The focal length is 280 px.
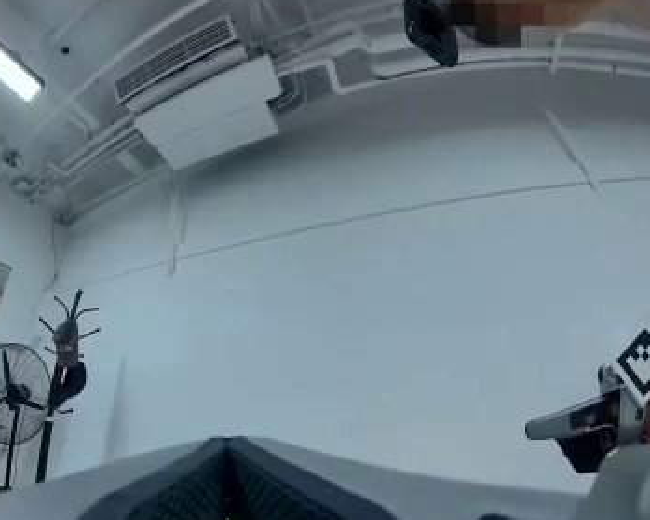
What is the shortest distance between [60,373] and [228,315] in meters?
1.02

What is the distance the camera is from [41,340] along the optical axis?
162.0cm

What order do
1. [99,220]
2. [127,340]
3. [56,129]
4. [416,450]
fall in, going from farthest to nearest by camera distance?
1. [99,220]
2. [56,129]
3. [127,340]
4. [416,450]

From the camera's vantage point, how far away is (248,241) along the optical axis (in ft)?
5.68

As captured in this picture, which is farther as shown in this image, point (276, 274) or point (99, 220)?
point (99, 220)

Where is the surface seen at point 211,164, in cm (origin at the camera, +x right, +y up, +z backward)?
(-92.0, 84.7, -225.1)

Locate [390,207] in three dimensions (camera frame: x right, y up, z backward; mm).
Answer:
(364, 288, -1645)

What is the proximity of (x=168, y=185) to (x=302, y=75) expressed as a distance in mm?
1452

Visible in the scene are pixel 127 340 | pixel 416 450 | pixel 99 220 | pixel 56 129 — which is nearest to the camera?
pixel 416 450

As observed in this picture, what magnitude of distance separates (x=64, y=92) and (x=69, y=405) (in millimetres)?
2639

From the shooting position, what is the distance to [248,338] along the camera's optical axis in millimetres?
1405

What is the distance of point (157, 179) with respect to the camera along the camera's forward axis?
2.33 m

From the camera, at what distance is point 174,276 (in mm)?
1721

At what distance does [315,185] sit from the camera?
1.84m

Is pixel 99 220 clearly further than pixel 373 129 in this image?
Yes

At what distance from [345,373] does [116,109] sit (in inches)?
102.71

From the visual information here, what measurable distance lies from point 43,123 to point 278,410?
2.62 meters

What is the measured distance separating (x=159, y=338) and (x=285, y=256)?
3.133ft

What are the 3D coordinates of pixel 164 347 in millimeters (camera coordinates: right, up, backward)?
(-950, -532, -1457)

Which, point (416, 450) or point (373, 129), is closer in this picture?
point (416, 450)

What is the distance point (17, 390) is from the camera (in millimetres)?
1075

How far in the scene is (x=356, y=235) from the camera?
5.233ft

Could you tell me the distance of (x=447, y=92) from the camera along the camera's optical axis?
81.23 inches
